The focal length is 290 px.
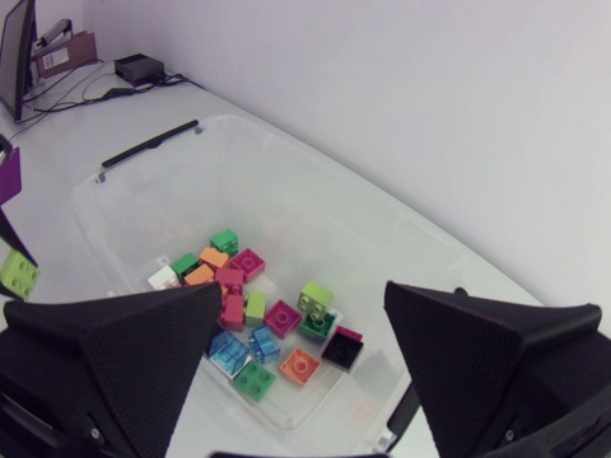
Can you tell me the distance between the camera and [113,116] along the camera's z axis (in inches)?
23.21

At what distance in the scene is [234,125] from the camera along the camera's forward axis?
279 mm

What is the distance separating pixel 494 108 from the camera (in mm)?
330

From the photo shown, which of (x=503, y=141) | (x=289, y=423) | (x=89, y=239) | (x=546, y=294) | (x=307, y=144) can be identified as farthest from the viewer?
(x=307, y=144)

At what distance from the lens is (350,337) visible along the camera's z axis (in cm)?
29.9

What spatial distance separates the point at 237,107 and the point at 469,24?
566 mm

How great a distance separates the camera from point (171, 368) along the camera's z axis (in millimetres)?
67

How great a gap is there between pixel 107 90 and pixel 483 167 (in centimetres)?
104.1

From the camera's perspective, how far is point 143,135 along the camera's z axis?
0.544 meters

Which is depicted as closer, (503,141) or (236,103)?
(503,141)

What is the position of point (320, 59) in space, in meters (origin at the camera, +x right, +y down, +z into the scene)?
(0.027, -0.318, 0.476)

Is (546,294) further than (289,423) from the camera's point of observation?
Yes

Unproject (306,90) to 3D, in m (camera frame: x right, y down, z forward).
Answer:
(0.001, -0.279, 0.539)

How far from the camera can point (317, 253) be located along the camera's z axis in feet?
0.952

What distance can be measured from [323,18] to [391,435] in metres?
0.570

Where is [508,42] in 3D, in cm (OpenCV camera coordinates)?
(27.9, -25.0, 25.9)

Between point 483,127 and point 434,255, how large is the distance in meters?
0.281

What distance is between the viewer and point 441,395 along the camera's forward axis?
2.53 inches

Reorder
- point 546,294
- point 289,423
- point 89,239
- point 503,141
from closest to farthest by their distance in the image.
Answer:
point 89,239 < point 289,423 < point 503,141 < point 546,294

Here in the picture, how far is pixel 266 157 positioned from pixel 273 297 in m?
0.171

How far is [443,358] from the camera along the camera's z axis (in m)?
0.065

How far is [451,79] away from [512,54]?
0.109 m

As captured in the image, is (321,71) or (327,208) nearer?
(327,208)
